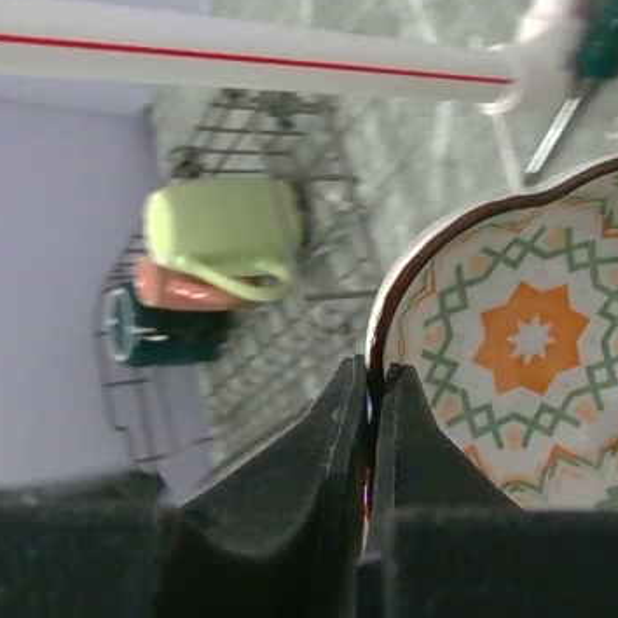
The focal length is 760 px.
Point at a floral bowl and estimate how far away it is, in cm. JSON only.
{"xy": [587, 318], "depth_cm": 18.0}
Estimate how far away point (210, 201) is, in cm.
57.3
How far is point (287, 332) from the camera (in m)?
0.650
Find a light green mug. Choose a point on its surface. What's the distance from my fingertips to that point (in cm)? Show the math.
Where the fingertips would meet: pixel (379, 376), depth ≈ 14.9 cm
Light green mug: pixel (222, 222), depth ≈ 57.0 cm
Forward = object depth - fingertip depth = 57.0 - 14.9 = 42.1 cm
Right of the fingertips ≈ -13.4 cm
Down from the fingertips ≈ -6.3 cm
Distance = √(forward² + right² + down²) = √(42.1² + (-13.4)² + (-6.3)²) = 44.6 cm
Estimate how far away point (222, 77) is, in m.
0.279
